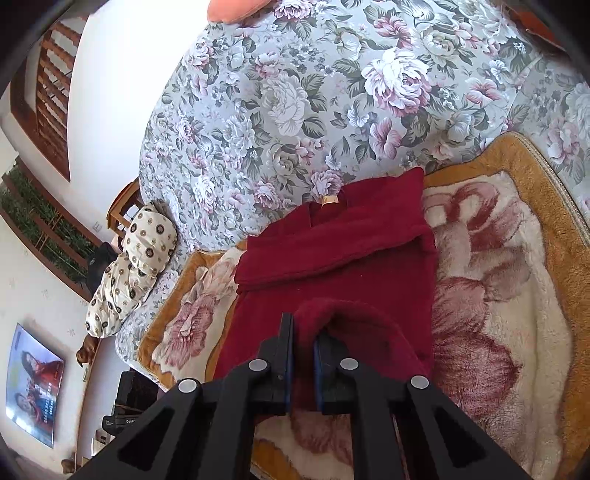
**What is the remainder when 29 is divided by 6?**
The remainder is 5, since 6 times 4 is 24.

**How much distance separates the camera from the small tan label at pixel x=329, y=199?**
439 mm from the camera.

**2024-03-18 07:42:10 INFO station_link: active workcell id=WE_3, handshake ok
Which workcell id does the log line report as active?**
WE_3

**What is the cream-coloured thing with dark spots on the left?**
A pillow

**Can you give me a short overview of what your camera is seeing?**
A dark red garment lies on a fluffy flowered blanket with a golden-brown border, on top of a bed with a grey floral sheet, and my black gripper reaches in from the bottom. Off to the left are a cream pillow with dark spots, wooden-framed openings in a white wall and a lit screen.

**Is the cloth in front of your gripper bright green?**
No, it's dark red.

